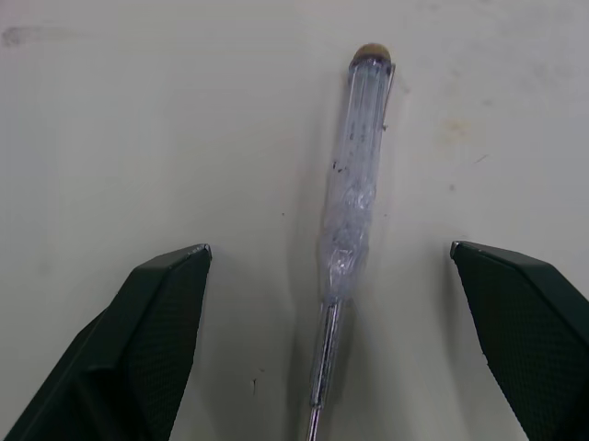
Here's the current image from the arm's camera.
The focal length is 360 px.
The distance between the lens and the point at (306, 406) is 9.6 centimeters.
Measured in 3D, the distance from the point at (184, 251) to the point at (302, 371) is 4.5 centimeters.
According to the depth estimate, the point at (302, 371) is 9.8 centimeters from the camera.
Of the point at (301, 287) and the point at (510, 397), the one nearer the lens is the point at (510, 397).
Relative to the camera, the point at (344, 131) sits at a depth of 11.4 centimeters.
